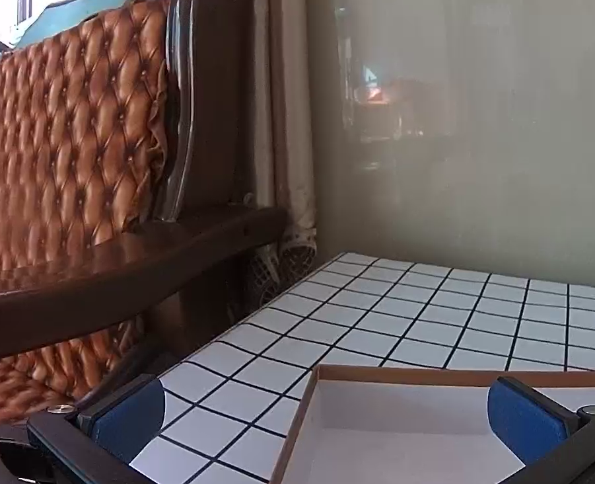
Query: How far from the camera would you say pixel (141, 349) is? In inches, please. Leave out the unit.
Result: 20.7
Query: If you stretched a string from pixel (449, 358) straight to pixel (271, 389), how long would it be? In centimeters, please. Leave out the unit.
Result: 14.3
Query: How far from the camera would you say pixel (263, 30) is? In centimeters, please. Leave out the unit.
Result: 60.4
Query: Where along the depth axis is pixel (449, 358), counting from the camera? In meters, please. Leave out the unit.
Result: 0.372
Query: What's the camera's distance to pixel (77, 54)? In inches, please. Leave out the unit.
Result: 24.2
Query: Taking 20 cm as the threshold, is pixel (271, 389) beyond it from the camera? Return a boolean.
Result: true
